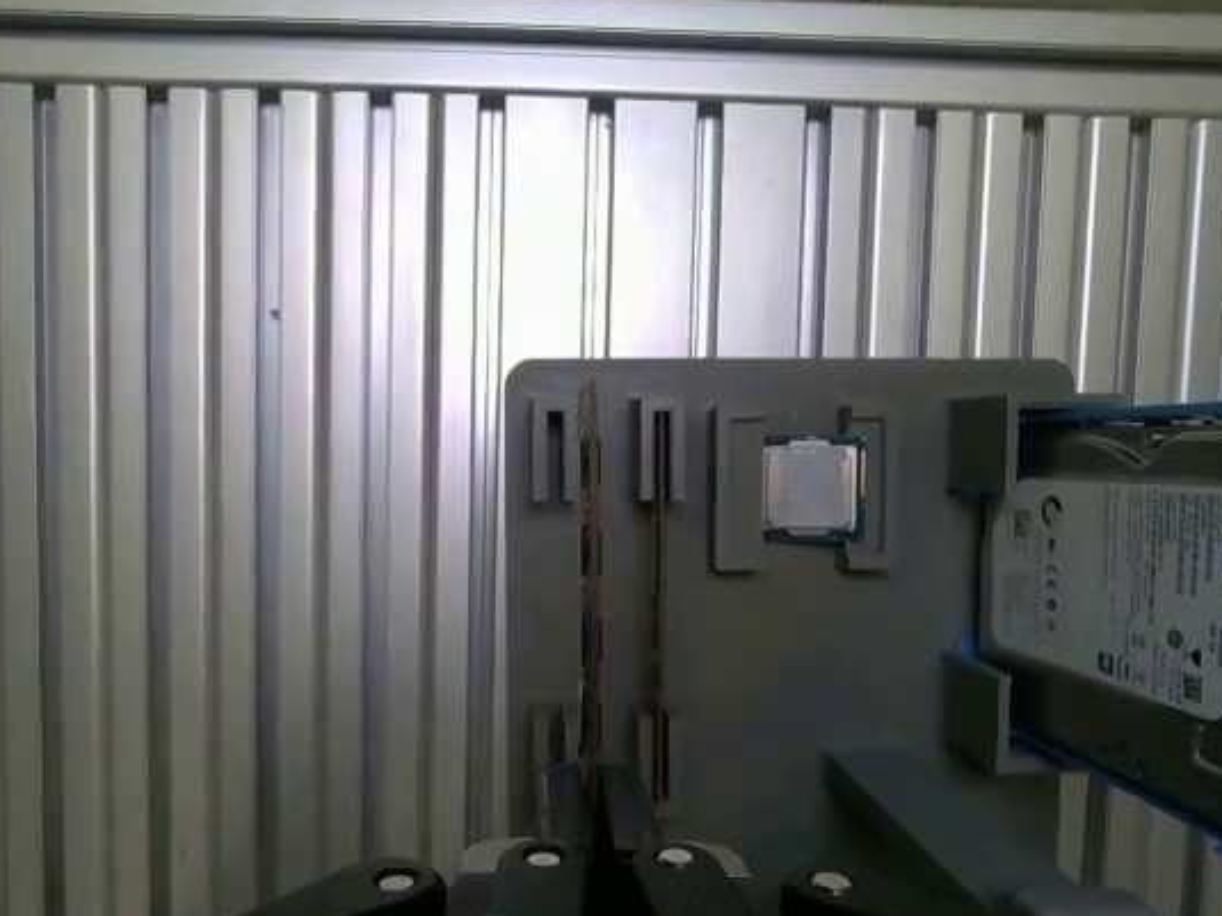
Operator: Would the small square chip make it through a 80 millimetres-wide passage?
[A] No
[B] Yes
Robot: B
Operator: The small square chip is how far from the camera?
[A] 97 millimetres
[B] 213 millimetres
[C] 144 millimetres
[D] 316 millimetres
Robot: D
